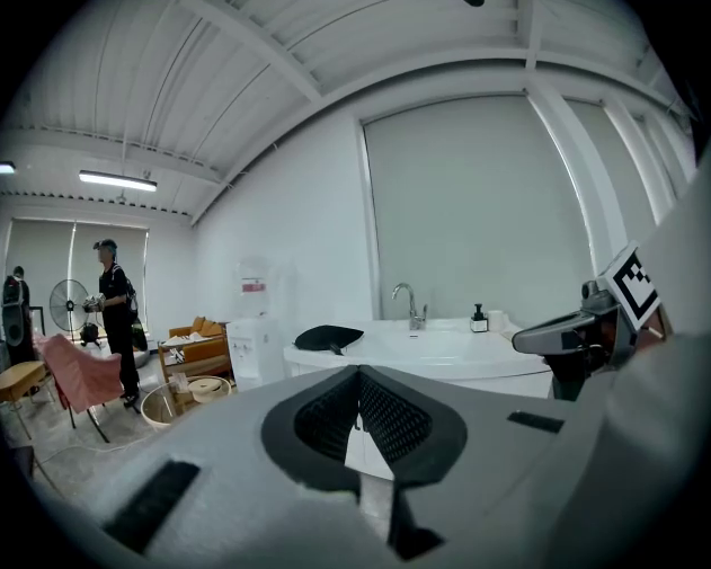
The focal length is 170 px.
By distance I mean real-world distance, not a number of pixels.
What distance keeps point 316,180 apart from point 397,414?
1.58 m

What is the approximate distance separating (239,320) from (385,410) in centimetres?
140.0

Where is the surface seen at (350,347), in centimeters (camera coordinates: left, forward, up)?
(2.2, 80.6, -31.0)

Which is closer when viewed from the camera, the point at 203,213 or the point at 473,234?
the point at 473,234

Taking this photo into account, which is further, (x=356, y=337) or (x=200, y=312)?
(x=200, y=312)

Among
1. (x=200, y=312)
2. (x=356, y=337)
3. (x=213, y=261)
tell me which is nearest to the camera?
(x=356, y=337)

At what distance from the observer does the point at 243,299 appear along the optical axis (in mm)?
1119

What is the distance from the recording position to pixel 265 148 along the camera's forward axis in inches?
61.32

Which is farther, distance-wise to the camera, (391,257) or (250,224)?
(250,224)

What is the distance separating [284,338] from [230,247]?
156.1cm

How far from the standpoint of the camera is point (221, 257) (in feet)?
7.00

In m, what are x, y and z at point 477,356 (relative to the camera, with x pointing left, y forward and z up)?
(-0.384, 0.448, -0.230)

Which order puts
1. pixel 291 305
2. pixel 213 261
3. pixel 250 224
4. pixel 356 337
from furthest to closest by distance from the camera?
pixel 213 261
pixel 250 224
pixel 291 305
pixel 356 337

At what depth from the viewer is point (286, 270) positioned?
141.1 cm

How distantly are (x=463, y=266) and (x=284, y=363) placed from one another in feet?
5.29

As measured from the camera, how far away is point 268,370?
3.757ft

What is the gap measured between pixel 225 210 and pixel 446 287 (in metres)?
3.08

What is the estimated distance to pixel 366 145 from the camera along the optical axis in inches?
49.35

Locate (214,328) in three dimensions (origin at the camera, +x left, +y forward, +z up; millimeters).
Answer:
(1968, 1950, -622)

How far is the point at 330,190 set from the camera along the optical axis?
1.21 metres

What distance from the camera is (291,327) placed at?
4.539ft

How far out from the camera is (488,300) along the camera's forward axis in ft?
2.88

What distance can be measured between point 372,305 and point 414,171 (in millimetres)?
1022
